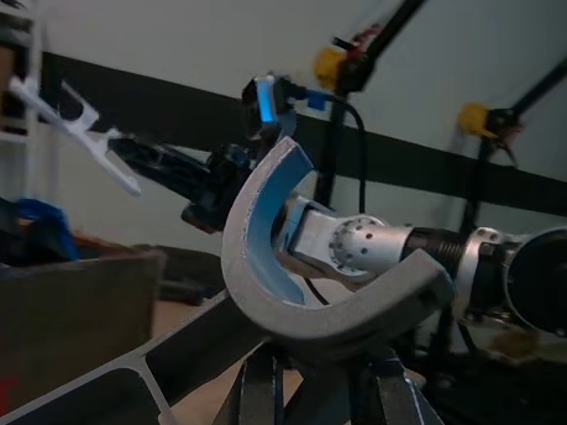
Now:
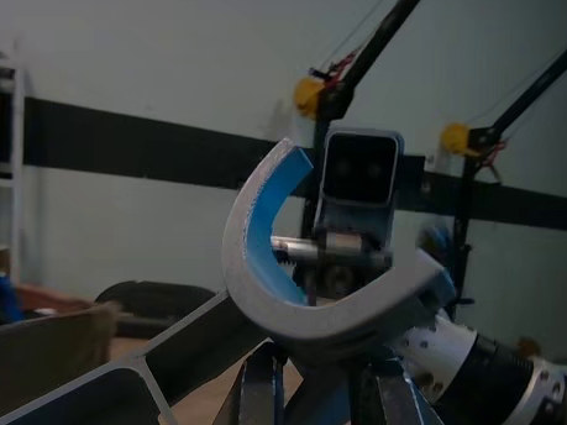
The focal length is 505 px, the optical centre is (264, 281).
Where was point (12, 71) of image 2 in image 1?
[30, 23]
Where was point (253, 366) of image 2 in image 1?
on the gripper
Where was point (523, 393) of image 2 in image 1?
moved
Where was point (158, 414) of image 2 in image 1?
on the gripper
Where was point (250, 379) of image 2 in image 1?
on the gripper
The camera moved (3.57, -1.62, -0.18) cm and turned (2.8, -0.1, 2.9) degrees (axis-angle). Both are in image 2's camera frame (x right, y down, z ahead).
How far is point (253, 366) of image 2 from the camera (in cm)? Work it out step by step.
In image 1: it moves with the camera, so can't triangulate
Depth by eye ~ 9.7 cm
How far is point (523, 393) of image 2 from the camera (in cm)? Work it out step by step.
In image 1: it moved, so can't triangulate
Depth by eye ~ 32.0 cm
